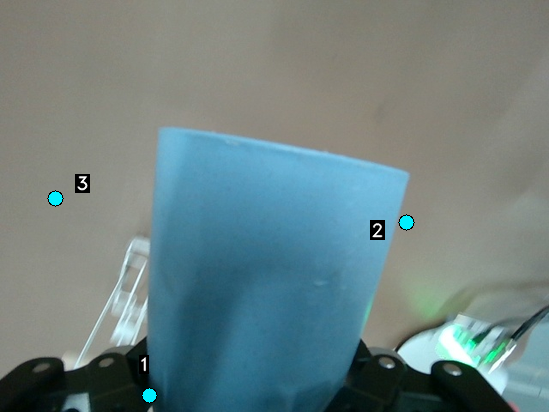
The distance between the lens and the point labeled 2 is 53.1 cm.
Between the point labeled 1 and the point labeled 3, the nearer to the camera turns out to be the point labeled 1.
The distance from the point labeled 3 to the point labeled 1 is 44.8 cm.
